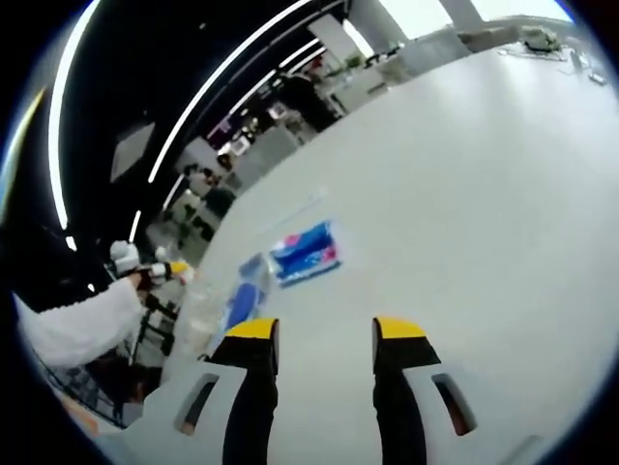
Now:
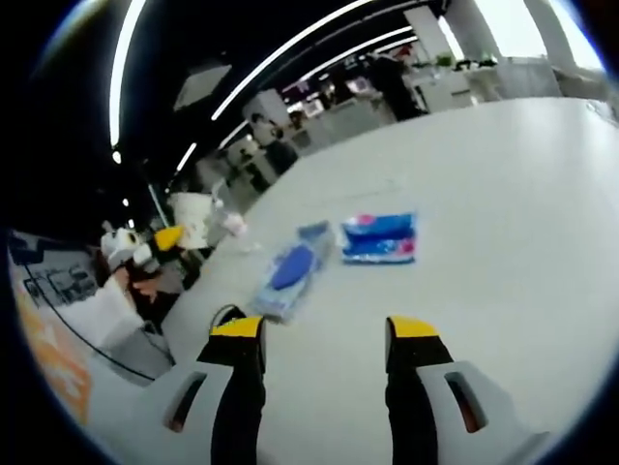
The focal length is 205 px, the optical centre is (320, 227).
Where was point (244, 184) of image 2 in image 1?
[195, 239]
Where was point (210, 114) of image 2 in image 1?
[146, 178]
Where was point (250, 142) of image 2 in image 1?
[191, 196]
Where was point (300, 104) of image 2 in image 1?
[228, 144]
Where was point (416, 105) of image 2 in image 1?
[335, 113]
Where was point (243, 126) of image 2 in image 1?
[180, 182]
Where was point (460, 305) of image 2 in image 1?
[394, 290]
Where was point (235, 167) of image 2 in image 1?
[182, 224]
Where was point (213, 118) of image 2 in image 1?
[150, 181]
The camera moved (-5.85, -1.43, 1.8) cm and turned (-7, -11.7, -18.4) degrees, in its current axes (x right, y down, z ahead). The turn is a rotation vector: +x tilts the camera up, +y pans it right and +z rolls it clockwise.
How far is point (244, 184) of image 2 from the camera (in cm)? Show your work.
Same point in image 1: (195, 239)
Lens distortion: too large to triangulate
Depth by eye ≈ 463.9 cm
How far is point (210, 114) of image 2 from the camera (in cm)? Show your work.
Same point in image 1: (146, 178)
Lens distortion: too large to triangulate
Depth by eye ≈ 366.2 cm
